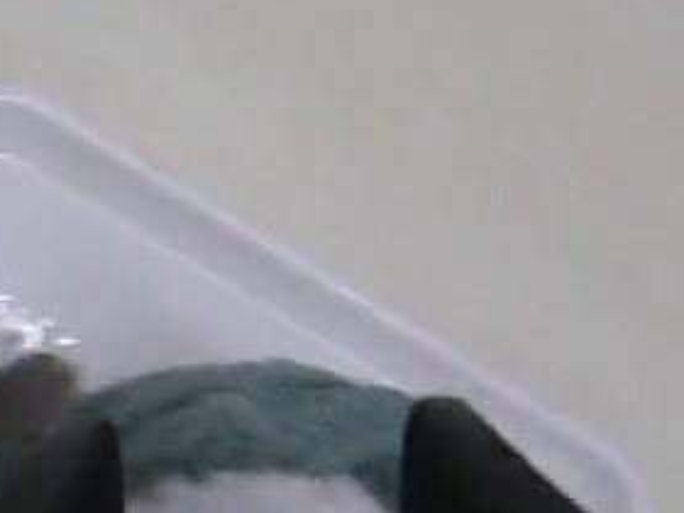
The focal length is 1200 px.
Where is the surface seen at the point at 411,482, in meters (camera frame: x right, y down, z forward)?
(0.006, 0.021, 0.114)

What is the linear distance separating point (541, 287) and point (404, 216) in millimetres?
52

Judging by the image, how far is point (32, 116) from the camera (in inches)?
14.00

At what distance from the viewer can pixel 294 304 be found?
37.9 centimetres

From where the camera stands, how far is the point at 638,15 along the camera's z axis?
42.3 centimetres

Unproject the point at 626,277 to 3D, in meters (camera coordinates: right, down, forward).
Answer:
(0.094, 0.007, 0.415)

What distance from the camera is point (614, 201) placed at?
16.35 inches

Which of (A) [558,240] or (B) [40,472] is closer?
(B) [40,472]

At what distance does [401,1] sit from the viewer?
1.304 feet

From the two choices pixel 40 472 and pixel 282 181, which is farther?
pixel 282 181

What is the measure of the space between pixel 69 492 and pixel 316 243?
289mm

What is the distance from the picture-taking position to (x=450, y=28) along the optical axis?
0.402m

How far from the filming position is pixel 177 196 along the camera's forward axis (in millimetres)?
366

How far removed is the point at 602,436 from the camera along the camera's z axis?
40.7 cm

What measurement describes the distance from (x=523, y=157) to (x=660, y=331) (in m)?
0.074

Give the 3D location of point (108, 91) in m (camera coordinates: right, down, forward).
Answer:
(-0.072, -0.051, 0.366)

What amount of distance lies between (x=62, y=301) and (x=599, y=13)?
0.674ft

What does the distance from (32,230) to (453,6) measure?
15.7 centimetres

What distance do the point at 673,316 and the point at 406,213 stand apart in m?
0.098

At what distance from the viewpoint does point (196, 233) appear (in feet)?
1.216
